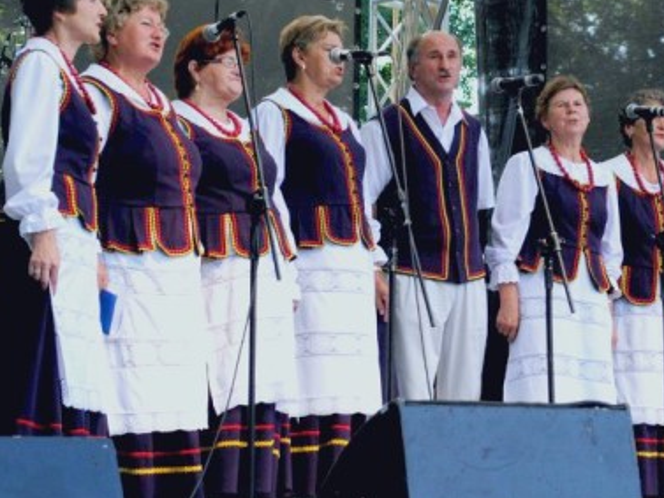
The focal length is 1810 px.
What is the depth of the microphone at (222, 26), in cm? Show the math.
Edges: (203, 35), (246, 15)
Physical span across the line of sight ≈ 13.4 cm
Span in the image = √((246 - 203)² + (35 - 15)²) = 47 px
Distance = focal length × physical span / span in the image = 1810 × 13.4 / 47 = 516.0 cm
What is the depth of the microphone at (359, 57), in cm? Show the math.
Edges: (330, 53), (389, 57)
Physical span across the line of sight ≈ 17.6 cm
Span in the image = √((389 - 330)² + (57 - 53)²) = 59 px
Distance = focal length × physical span / span in the image = 1810 × 17.6 / 59 = 539.9 cm
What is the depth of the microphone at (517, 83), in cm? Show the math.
Edges: (491, 86), (544, 81)
Physical span across the line of sight ≈ 17.2 cm
Span in the image = √((544 - 491)² + (86 - 81)²) = 53 px
Distance = focal length × physical span / span in the image = 1810 × 17.2 / 53 = 587.4 cm
